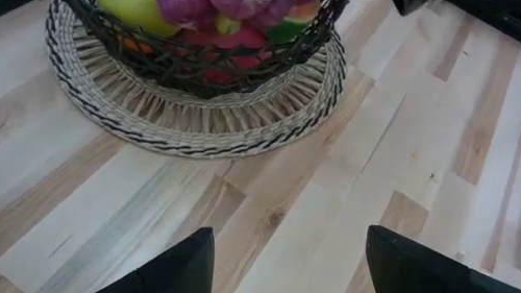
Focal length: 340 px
(1) Fingertips to the watermelon slice: how far?
Solution: 23.7 cm
